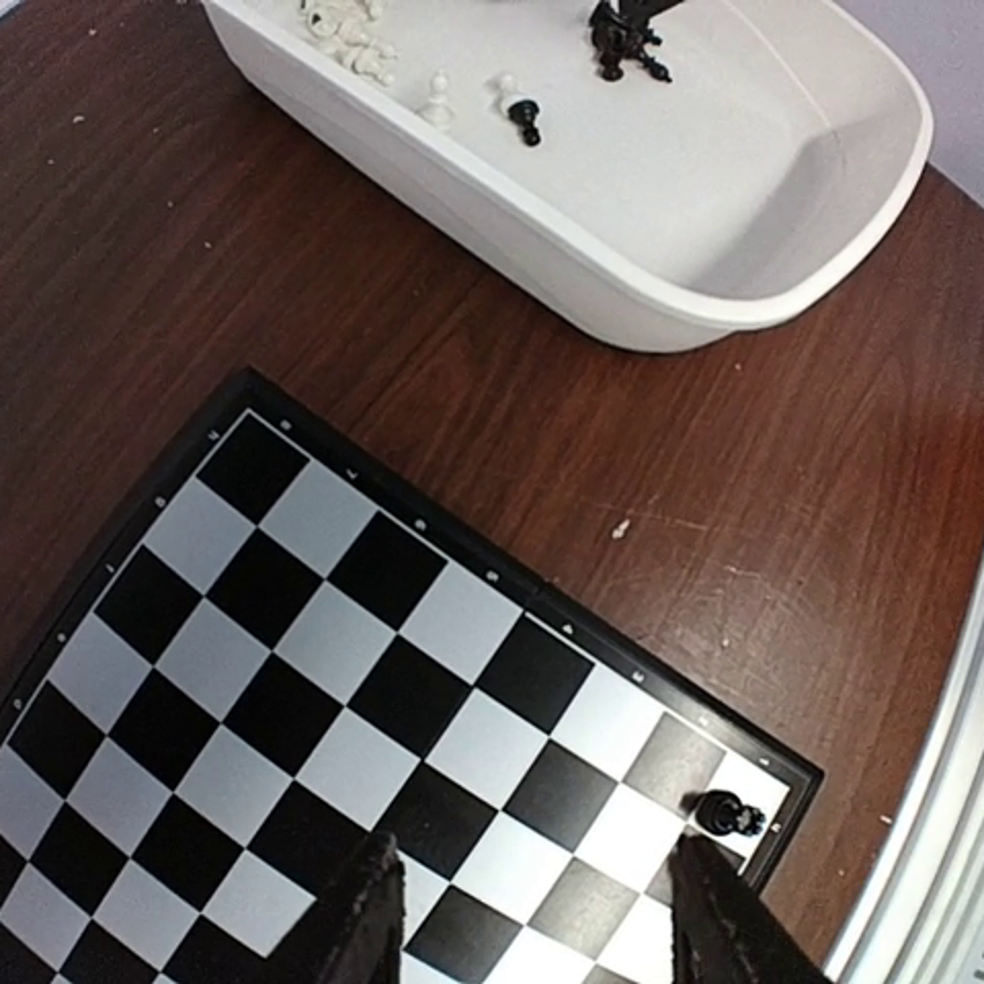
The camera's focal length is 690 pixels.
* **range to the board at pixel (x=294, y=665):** 22.3 cm
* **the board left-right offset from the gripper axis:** Left 8.4 cm
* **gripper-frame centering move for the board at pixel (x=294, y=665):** Left 8.4 cm, then down 5.3 cm
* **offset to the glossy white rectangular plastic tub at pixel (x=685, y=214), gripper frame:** Right 7.4 cm, then up 9.2 cm, then forward 29.5 cm
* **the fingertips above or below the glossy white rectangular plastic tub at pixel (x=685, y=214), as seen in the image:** Below
